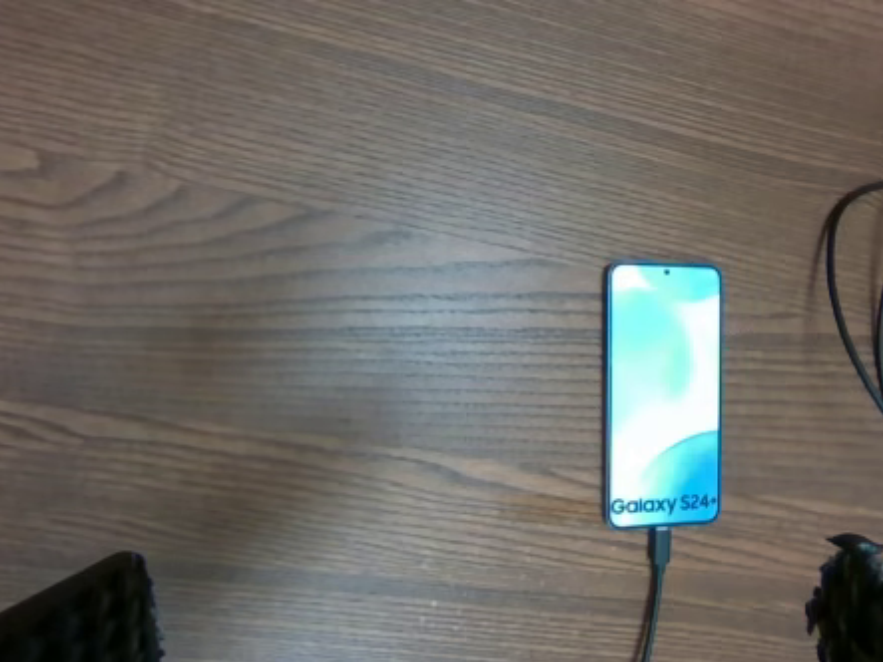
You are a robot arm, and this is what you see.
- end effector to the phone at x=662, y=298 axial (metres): 0.293
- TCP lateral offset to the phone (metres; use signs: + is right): 0.116
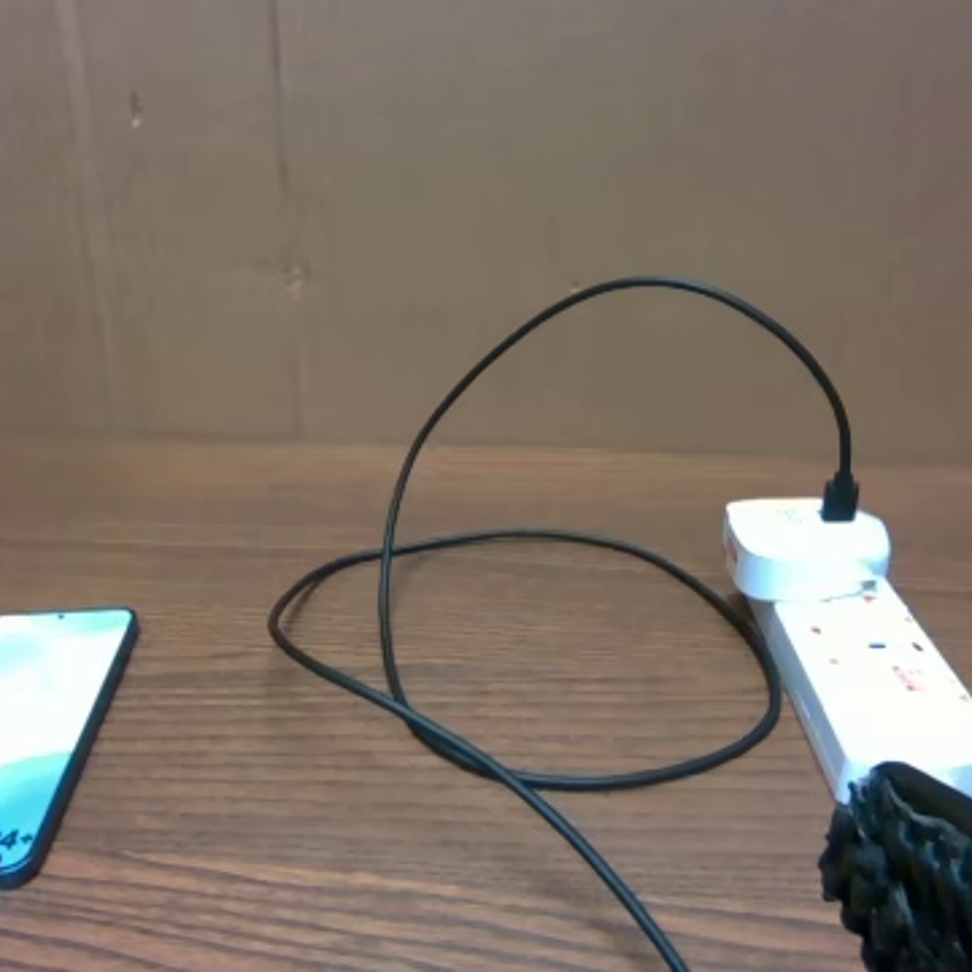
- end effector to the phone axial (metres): 0.227
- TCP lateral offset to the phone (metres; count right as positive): -0.179
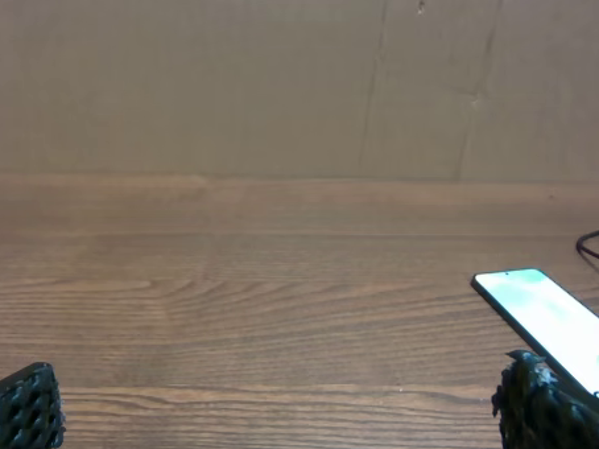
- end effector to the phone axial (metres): 0.181
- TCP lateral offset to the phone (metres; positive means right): 0.247
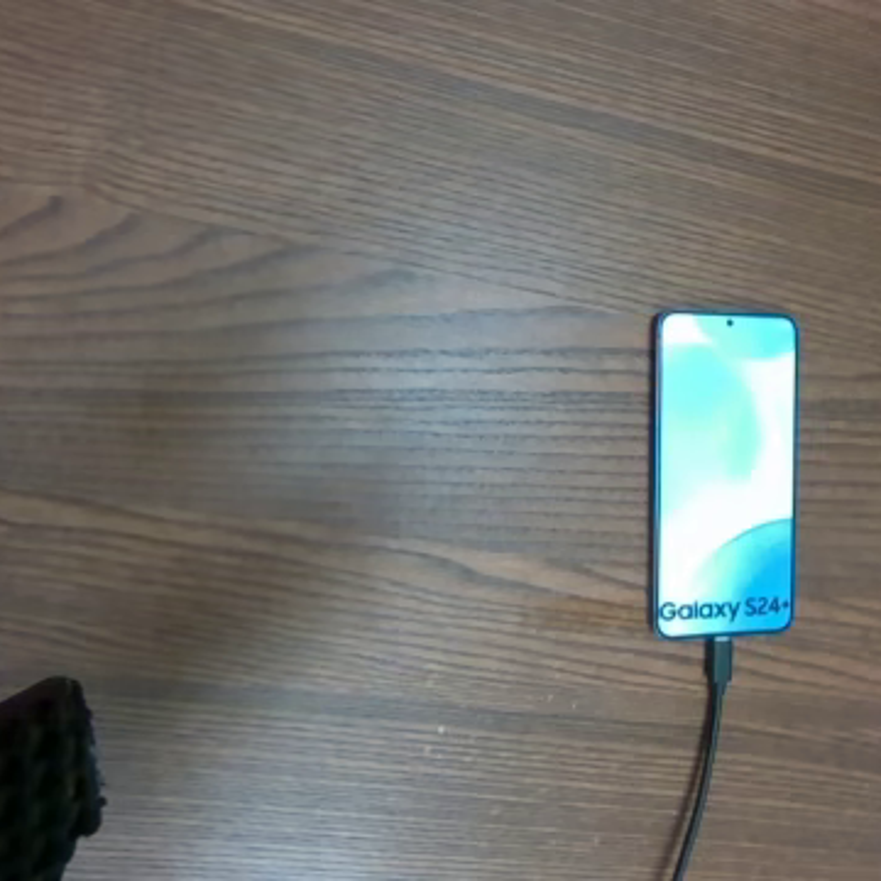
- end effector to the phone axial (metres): 0.280
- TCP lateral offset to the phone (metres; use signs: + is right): 0.120
